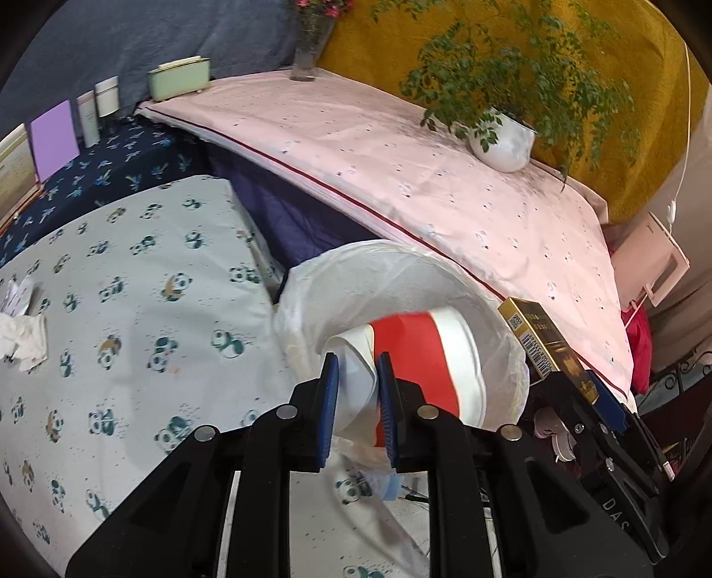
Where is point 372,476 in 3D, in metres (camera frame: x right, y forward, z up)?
(0.013, 0.194, -0.161)

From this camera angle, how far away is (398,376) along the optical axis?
0.412ft

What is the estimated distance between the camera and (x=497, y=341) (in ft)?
0.928

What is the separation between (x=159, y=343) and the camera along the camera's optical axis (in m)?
0.198

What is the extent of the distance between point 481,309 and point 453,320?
0.180m

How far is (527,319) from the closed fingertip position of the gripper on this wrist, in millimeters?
106

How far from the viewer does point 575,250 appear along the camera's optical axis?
416 mm

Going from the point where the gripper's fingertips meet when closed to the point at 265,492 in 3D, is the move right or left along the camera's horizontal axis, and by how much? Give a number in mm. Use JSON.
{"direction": "left", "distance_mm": 20}

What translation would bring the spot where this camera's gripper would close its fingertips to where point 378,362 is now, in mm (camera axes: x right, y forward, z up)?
(9, -17, 4)

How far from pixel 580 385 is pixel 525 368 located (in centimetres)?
13.4

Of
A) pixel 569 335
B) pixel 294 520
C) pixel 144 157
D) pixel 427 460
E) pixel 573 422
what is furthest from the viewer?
pixel 144 157

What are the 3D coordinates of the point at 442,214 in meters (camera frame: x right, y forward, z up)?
(0.115, 0.345, 0.100)

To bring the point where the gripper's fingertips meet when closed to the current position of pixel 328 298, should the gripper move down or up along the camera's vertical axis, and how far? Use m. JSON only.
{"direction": "up", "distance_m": 0.024}

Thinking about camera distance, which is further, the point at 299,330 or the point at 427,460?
the point at 299,330

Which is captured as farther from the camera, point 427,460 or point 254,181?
point 254,181

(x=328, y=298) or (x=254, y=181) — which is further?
(x=254, y=181)

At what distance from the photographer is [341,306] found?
1.169 ft

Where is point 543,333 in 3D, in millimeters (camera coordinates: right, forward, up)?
(114, 139, -28)

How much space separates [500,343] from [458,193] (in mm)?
255

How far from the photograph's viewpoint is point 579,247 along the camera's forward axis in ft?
1.423

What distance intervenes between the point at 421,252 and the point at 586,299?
30.2 cm

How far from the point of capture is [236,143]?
38.6cm

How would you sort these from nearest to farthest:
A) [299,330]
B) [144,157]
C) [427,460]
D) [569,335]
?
[427,460] → [299,330] → [569,335] → [144,157]

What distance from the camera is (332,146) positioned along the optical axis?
0.397 meters

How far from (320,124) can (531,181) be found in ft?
1.824

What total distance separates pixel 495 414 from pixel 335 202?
1.041ft

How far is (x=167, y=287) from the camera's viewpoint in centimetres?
23.3
